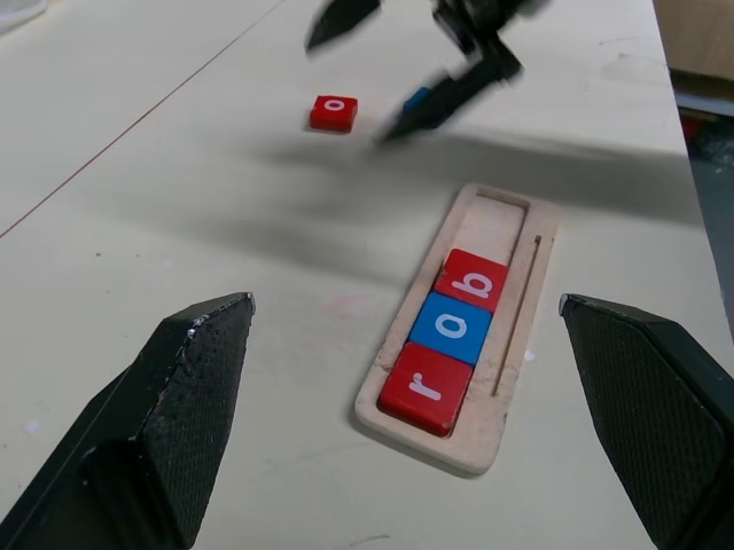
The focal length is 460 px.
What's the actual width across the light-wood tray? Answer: Approximately 6.2 centimeters.
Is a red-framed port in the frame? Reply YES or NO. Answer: NO.
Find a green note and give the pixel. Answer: There isn't a green note in this view.
